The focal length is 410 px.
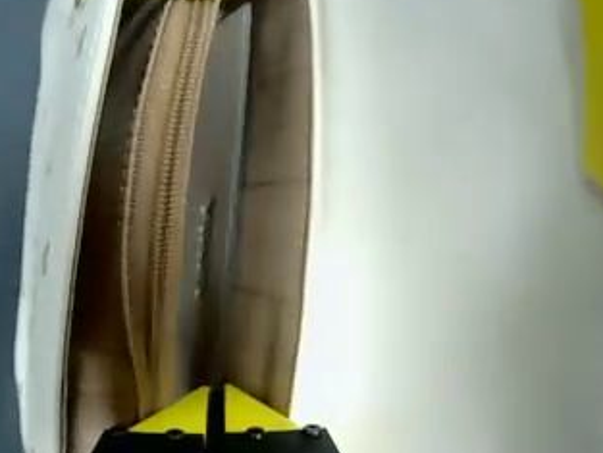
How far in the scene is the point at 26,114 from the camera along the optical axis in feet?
0.517

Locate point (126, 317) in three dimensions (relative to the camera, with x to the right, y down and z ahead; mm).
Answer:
(-40, 21, 86)

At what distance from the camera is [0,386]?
13.7 cm

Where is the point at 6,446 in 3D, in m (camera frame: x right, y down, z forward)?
(-0.132, 0.105, 0.134)

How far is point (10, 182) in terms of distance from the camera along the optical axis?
151 millimetres

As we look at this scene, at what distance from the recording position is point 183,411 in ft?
0.298

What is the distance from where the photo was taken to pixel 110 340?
3.41 inches

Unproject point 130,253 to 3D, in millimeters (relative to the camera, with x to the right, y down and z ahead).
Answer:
(-38, 6, 85)

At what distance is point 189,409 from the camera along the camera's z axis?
0.092 metres

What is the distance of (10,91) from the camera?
153 mm

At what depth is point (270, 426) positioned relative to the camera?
87mm

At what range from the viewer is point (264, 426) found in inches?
3.40
